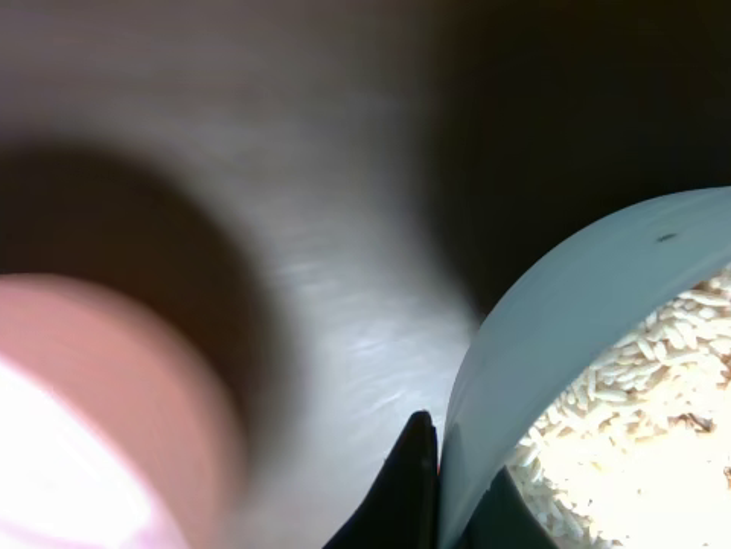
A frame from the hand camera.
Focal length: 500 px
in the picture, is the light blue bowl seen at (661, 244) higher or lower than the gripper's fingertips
higher
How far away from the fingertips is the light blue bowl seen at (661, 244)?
5.6 cm
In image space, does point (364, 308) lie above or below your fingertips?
above
